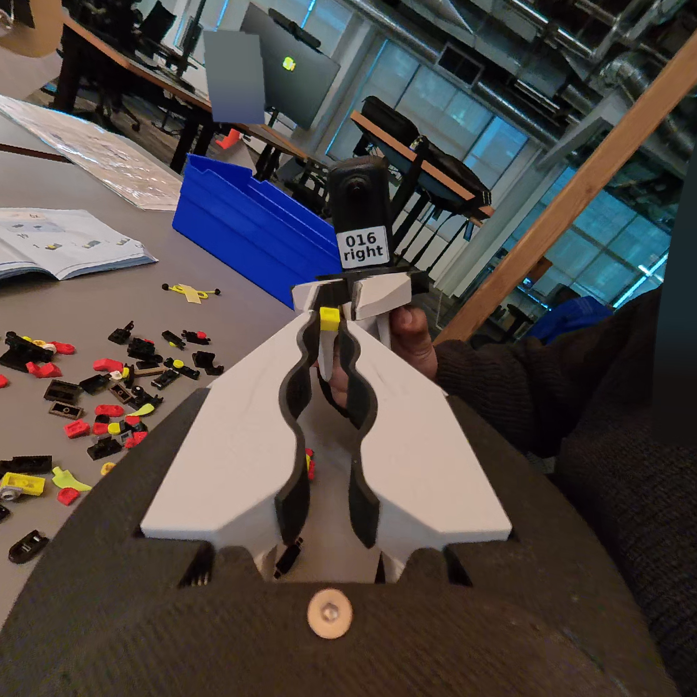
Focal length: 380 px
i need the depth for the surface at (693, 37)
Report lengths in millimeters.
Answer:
2195 millimeters
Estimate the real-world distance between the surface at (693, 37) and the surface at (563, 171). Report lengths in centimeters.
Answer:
299.9 centimeters
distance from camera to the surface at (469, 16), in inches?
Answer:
164.4 inches
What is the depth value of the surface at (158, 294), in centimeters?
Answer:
38.4 centimeters
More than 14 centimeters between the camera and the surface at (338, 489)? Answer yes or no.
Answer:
yes
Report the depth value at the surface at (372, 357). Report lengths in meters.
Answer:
0.110 meters
